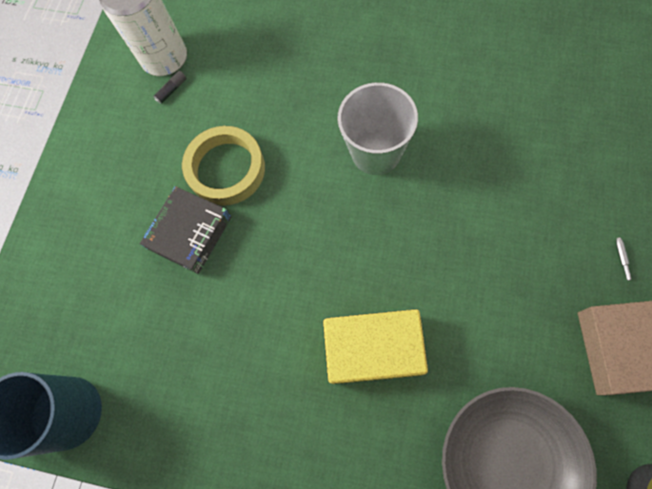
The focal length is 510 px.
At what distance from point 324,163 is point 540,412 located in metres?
0.38

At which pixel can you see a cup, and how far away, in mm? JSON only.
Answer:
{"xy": [377, 126], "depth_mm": 643}

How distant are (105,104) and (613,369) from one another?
0.70 meters

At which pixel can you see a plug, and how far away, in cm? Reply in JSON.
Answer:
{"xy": [622, 256], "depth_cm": 57.7}

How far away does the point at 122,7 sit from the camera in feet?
1.95

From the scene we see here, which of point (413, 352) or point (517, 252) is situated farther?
point (517, 252)

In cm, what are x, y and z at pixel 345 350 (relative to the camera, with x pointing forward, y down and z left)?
(54.2, 11.3, -2.1)

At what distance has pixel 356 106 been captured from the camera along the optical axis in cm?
60.0

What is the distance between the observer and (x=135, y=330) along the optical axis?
1.985 feet

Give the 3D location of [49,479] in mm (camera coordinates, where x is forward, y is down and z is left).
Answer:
(1352, 616, 720)

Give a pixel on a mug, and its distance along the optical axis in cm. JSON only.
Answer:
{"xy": [28, 415], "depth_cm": 57.3}

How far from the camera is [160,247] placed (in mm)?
605

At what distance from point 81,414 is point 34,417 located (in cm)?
8.3

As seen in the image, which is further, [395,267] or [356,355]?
[395,267]

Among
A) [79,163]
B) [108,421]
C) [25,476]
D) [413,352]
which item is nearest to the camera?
[413,352]

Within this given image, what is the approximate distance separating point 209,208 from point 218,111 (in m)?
0.15

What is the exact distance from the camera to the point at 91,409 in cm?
56.0

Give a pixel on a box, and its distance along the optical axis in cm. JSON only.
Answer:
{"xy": [186, 229], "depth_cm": 60.9}

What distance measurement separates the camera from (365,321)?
1.803 feet

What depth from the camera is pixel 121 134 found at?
0.69m

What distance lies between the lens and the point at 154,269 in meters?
0.63
